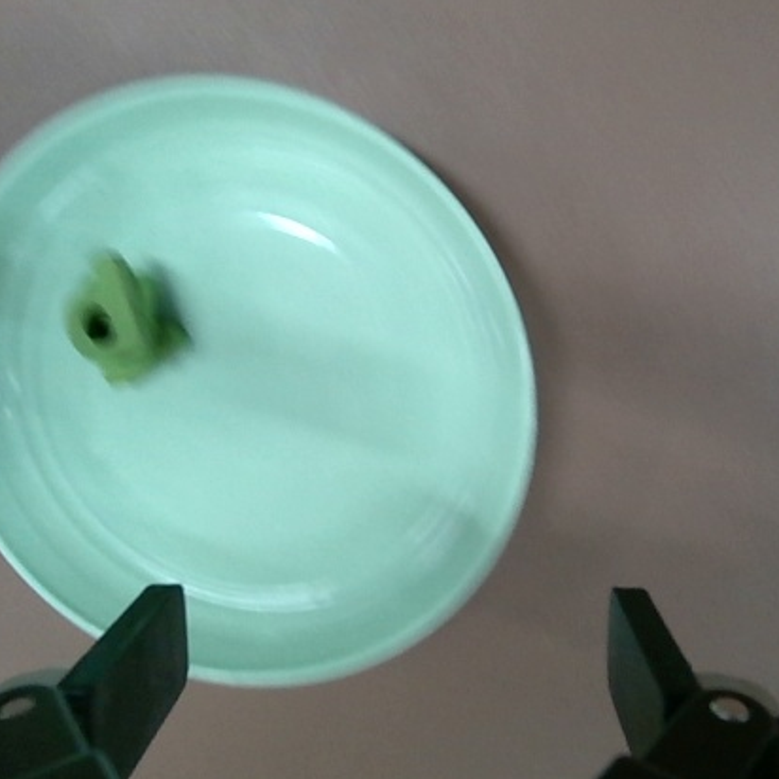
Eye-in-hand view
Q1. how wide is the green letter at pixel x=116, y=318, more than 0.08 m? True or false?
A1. False.

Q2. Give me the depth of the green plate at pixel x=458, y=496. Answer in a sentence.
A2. The estimated depth of the green plate at pixel x=458, y=496 from the camera is 0.249 m.

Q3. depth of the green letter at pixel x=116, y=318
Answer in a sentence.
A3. The z-distance from the camera to the green letter at pixel x=116, y=318 is 0.228 m.

